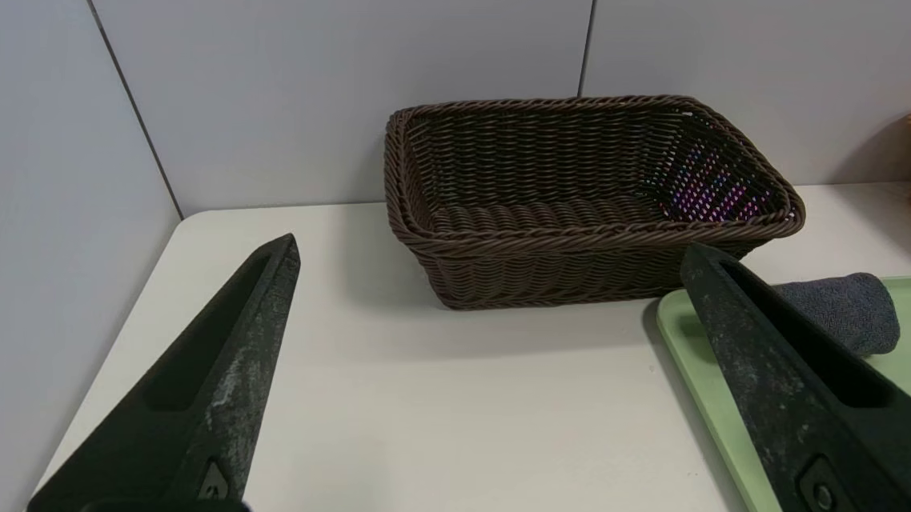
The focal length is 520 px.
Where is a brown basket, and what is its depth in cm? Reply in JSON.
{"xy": [579, 202], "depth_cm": 51.6}
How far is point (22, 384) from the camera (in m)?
0.312
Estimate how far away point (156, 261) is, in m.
0.483
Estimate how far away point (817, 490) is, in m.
0.076
